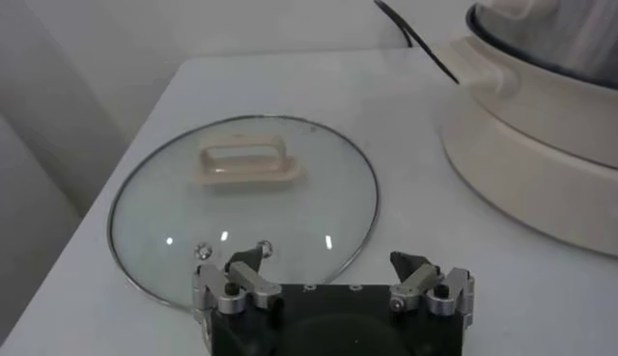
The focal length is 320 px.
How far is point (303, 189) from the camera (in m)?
0.33
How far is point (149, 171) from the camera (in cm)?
35.8
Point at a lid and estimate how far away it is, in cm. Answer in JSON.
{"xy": [263, 181], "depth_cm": 30.8}
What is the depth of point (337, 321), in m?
0.14
